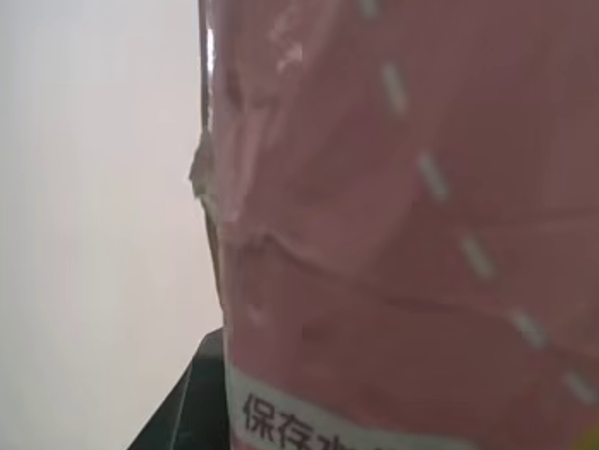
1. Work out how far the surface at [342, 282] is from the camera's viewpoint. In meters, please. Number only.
0.060
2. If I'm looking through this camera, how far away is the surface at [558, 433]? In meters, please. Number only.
0.062
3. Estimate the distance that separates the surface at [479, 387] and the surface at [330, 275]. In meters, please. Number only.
0.017
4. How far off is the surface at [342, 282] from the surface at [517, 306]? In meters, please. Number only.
0.015
